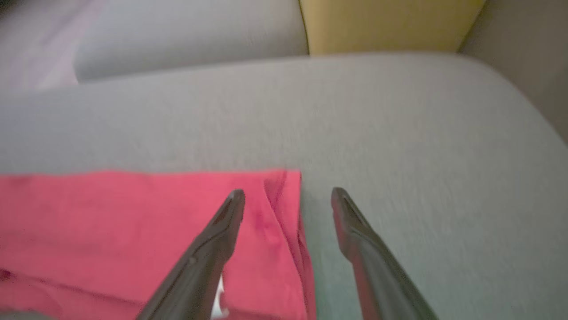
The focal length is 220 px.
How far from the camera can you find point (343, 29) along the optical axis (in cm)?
40.3

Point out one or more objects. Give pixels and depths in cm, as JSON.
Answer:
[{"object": "garment", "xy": [132, 213], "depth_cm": 21.0}]

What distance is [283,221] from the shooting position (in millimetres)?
178

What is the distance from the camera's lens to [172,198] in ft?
0.71

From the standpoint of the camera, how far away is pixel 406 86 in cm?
29.8

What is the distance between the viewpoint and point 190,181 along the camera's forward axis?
0.738 feet

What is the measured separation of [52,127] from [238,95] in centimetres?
27.5

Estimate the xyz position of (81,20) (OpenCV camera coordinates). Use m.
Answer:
(-1.387, -1.072, 1.406)

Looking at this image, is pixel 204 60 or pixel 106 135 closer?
pixel 106 135

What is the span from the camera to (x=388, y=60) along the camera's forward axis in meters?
0.35

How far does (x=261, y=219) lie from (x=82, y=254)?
0.17m

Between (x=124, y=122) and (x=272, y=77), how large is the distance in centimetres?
21.2

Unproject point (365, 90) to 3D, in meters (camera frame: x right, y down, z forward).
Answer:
(0.110, -0.118, 0.294)

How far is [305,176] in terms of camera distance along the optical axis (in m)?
0.23

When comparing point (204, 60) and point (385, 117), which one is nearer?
point (385, 117)

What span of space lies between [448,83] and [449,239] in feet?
0.77

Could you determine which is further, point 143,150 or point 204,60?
point 204,60

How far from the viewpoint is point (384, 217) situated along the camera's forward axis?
0.20 m
